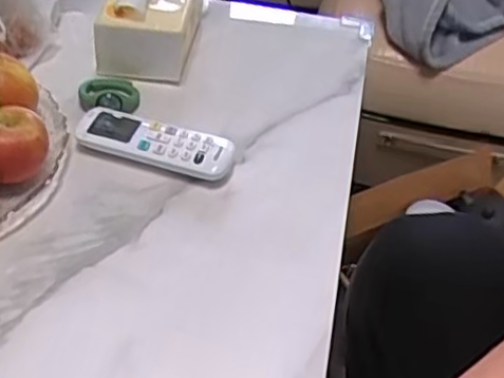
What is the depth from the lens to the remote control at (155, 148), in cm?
62.4
